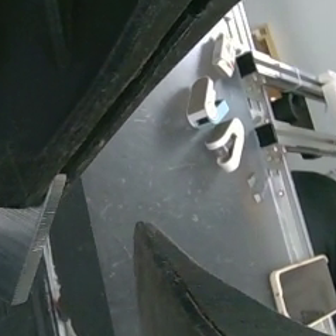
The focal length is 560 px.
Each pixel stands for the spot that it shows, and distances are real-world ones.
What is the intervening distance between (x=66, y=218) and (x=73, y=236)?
16 mm

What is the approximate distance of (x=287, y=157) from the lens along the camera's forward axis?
2.899 ft

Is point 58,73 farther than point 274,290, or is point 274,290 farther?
point 274,290

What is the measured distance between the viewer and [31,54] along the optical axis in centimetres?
11.4

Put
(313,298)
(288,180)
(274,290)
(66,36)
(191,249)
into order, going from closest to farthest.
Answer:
(66,36)
(191,249)
(274,290)
(313,298)
(288,180)

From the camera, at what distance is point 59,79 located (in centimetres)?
11.2

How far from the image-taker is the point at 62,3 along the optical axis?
109 mm

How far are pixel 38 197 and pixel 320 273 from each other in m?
0.750

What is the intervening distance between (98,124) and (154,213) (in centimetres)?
44.3

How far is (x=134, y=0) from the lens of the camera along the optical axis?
0.105 meters

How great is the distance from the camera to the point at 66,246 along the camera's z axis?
448 millimetres

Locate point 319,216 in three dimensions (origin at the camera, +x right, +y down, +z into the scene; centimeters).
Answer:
(24.3, 8.0, 96.2)

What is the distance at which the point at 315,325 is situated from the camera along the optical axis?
2.509ft

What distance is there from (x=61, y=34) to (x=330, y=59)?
215.7cm

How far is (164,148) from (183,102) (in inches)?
3.44

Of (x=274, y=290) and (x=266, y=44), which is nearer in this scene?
(x=274, y=290)

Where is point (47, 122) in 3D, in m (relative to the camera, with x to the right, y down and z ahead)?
(-0.025, -0.010, 0.114)

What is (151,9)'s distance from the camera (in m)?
0.100

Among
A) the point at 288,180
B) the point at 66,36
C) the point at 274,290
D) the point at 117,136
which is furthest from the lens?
the point at 288,180

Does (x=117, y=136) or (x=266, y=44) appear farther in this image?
(x=266, y=44)

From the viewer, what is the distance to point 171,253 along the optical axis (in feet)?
0.396

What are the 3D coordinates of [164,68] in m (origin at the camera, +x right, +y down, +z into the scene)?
(-0.001, -0.022, 0.122)

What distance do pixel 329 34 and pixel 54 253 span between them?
1.918 meters
